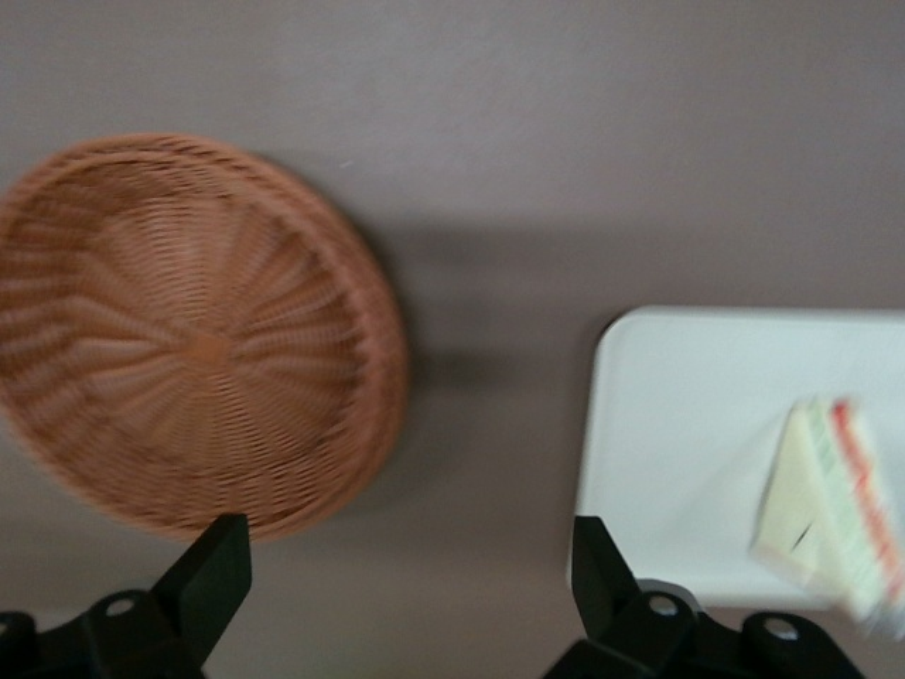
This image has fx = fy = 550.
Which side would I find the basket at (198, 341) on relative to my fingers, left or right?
Going by the photo, left.

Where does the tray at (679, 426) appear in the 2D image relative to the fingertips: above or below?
In the 2D image, the tray at (679, 426) is above the fingertips.

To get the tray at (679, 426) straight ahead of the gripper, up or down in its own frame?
The gripper should go down.

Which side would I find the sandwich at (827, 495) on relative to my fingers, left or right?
Going by the photo, right.

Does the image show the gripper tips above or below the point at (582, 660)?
In the image, the gripper tips are above the point at (582, 660).

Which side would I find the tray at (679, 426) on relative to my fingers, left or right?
Going by the photo, right.

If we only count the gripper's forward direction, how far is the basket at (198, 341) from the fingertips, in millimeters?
The basket at (198, 341): 254 mm.

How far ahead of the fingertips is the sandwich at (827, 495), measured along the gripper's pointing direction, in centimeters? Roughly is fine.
Still 22 cm.

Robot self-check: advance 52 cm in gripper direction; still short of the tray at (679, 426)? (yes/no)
No.

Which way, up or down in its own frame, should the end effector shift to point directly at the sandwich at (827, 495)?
You'd move down.

